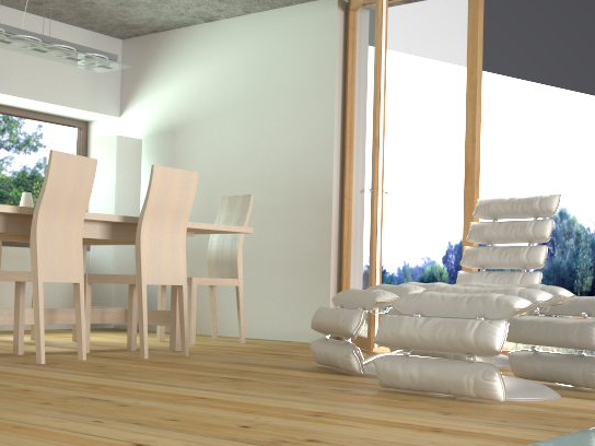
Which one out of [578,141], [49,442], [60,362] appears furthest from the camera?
[578,141]

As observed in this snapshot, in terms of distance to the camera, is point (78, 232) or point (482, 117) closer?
point (78, 232)

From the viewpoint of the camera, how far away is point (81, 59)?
5.82 m

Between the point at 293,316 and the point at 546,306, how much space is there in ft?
10.6

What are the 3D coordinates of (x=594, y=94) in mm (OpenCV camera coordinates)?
(1769, -764, 5978)

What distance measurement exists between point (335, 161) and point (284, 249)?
2.44ft

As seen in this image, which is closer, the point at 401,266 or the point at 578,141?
the point at 578,141

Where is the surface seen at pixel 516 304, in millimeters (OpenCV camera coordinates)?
(792, 297, 3569)

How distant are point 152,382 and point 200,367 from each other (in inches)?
28.6

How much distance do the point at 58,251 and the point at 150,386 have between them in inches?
49.3

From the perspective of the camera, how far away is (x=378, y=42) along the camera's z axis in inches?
239

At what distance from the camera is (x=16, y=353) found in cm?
498

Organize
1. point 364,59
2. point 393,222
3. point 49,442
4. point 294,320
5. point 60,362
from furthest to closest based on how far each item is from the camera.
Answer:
point 393,222
point 294,320
point 364,59
point 60,362
point 49,442

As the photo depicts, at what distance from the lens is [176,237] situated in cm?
529

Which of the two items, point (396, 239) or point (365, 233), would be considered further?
point (396, 239)

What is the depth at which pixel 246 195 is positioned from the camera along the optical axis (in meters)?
6.64

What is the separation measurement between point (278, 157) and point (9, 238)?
218 centimetres

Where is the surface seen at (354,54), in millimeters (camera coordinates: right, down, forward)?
(391, -1163, 6788)

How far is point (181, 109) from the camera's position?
7.77m

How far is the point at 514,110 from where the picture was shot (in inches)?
247

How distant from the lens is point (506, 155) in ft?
20.6

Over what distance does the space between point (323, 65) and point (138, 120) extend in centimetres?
187

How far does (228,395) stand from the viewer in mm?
3496
